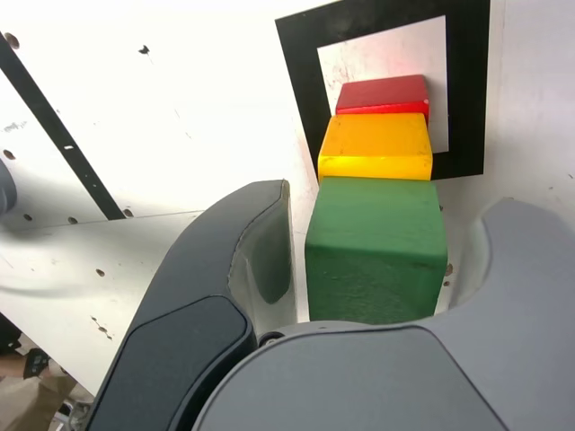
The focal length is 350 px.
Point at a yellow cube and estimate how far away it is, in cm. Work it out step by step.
Pixel: (366, 145)
Edges: (321, 147), (430, 146)
Apparent size = sqrt((430 - 321)^2 + (147 - 146)^2) = 109 px
Real size: about 4.0 cm
Distance from the camera = focal length * real size / apparent size = 350 * 4.0 / 109 = 12.8 cm
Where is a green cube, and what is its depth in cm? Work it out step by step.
Pixel: (375, 247)
Edges: (305, 248), (446, 253)
Apparent size = sqrt((446 - 305)^2 + (253 - 248)^2) = 141 px
Real size: about 4.0 cm
Distance from the camera = focal length * real size / apparent size = 350 * 4.0 / 141 = 9.9 cm
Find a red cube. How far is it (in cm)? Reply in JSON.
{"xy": [402, 94], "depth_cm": 15.9}
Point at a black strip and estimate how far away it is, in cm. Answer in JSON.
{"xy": [30, 93], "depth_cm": 23.8}
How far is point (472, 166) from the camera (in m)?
0.201
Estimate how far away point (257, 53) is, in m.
0.190
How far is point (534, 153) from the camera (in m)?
0.189
